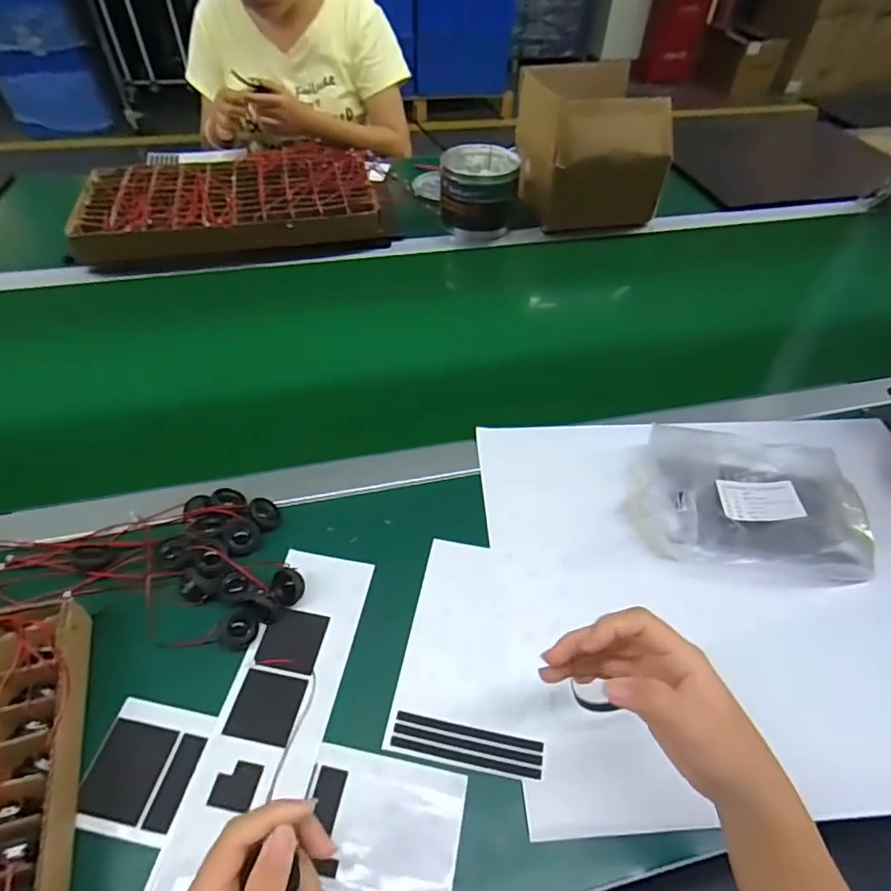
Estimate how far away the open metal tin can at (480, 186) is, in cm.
90.7
